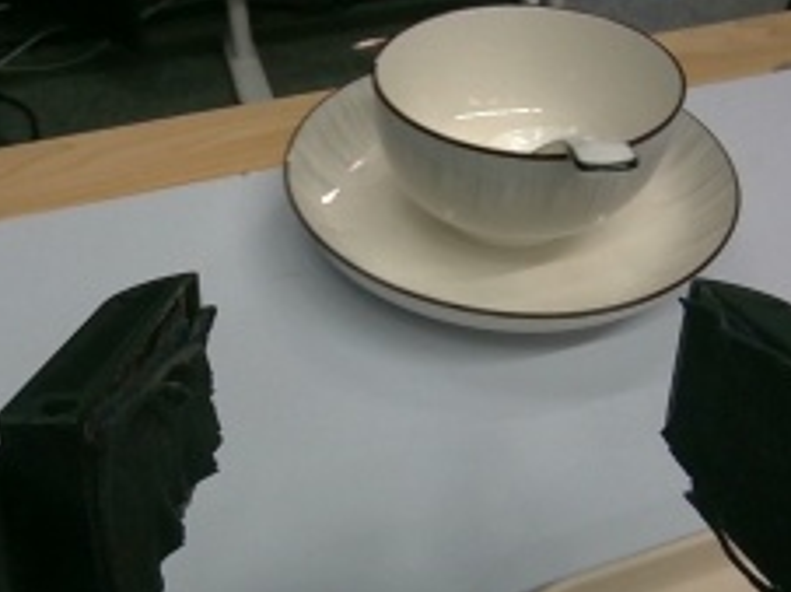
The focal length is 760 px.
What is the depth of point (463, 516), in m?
0.232
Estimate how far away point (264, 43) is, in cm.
179.9
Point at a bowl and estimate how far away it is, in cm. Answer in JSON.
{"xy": [526, 92], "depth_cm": 32.6}
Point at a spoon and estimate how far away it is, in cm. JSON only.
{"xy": [596, 155], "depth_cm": 21.3}
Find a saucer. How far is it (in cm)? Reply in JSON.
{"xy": [565, 285], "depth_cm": 29.0}
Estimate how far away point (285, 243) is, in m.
0.324
